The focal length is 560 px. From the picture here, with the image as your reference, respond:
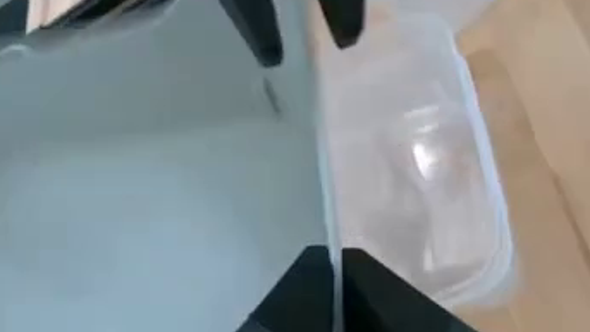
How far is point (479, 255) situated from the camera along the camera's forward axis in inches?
12.38

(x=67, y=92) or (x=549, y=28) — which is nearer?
(x=67, y=92)

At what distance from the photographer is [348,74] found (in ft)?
1.34

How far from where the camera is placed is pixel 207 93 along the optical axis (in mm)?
195

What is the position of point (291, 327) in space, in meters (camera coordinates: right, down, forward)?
(0.000, 0.021, 0.072)

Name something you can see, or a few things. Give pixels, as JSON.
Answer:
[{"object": "small clear plastic basket", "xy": [420, 191]}]

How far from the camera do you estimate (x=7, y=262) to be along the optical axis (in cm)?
20.1

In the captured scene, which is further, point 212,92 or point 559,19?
point 559,19

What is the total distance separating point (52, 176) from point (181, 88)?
0.06 meters

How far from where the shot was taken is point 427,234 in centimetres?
33.7

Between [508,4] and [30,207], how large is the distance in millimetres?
309

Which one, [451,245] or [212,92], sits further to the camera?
[451,245]

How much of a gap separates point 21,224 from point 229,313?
9.1 centimetres

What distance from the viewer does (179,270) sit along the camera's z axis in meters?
0.18

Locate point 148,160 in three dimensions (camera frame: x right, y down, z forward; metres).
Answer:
(-0.054, -0.002, 0.206)

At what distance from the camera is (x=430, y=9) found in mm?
395

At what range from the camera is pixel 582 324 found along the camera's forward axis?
280mm
